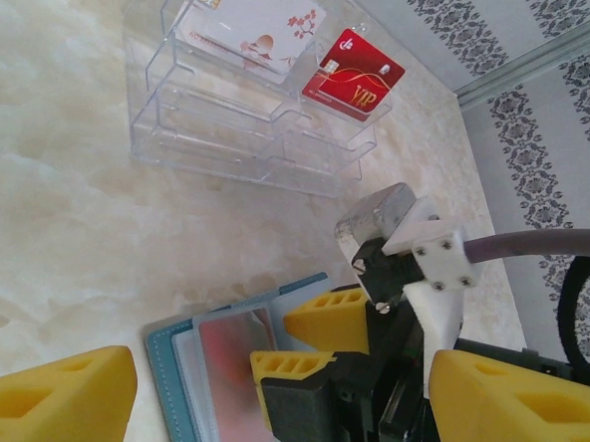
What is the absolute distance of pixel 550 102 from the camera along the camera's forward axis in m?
0.767

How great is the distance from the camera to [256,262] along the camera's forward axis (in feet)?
0.890

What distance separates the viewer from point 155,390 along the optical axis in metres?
0.194

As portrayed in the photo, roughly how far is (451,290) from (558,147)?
30.18 inches

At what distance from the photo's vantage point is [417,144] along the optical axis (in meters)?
0.566

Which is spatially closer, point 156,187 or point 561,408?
point 561,408

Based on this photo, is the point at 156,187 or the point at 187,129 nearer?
the point at 156,187

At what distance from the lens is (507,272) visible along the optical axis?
0.764 m

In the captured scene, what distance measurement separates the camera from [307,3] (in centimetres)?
23.7

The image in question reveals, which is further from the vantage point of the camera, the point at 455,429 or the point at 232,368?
the point at 232,368

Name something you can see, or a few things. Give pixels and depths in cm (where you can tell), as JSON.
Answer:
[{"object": "clear tray", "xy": [237, 147]}, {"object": "red VIP card", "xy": [351, 78], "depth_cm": 30.3}, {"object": "pale card", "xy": [251, 17], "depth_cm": 22.7}]

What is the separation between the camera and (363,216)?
149mm

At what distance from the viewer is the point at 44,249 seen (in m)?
0.176

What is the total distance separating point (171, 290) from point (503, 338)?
54.4cm

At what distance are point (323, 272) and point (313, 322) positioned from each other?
8.0cm

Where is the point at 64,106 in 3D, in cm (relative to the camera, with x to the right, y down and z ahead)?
(-12.3, -6.2, 20.4)

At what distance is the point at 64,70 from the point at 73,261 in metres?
0.108

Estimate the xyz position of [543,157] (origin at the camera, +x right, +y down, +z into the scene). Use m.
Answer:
(0.472, -0.120, 0.758)
